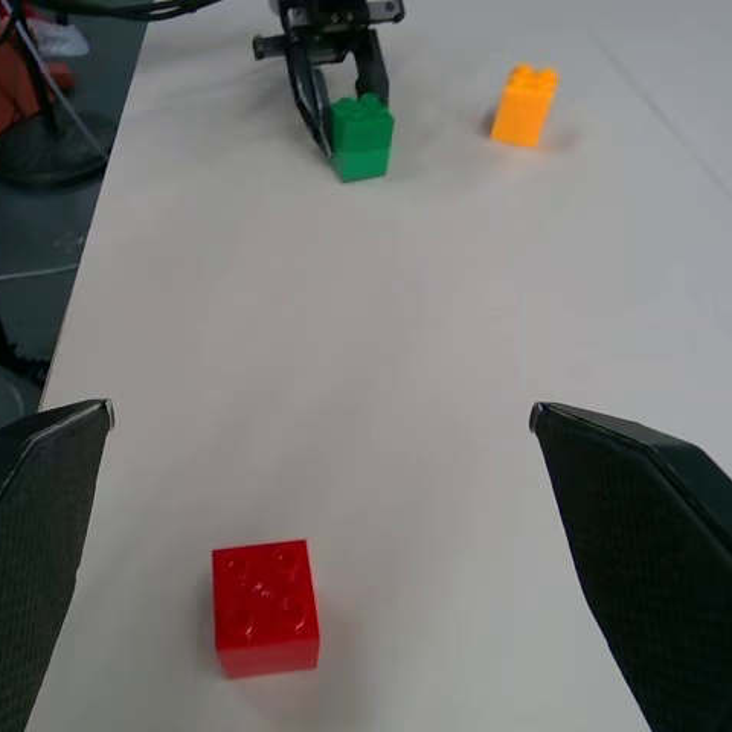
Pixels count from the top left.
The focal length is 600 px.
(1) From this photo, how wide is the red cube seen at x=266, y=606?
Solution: 2.9 centimeters
